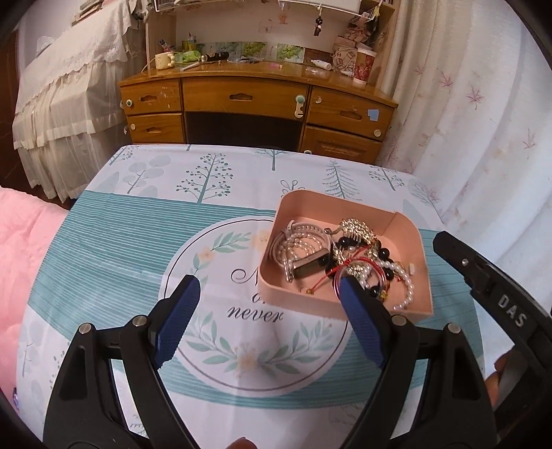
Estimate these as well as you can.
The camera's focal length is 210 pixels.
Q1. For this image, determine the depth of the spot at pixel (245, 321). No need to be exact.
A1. about 18 centimeters

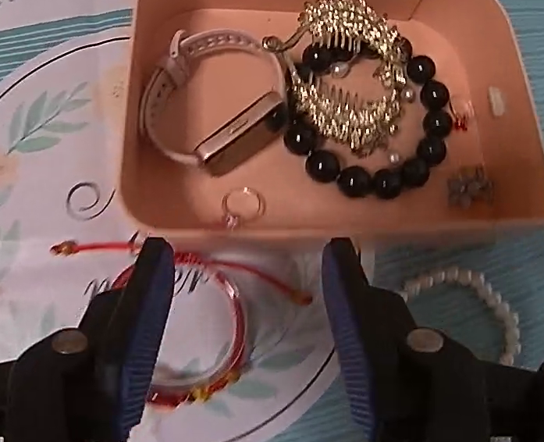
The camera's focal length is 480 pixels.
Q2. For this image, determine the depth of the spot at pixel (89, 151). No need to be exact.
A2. about 20 centimeters

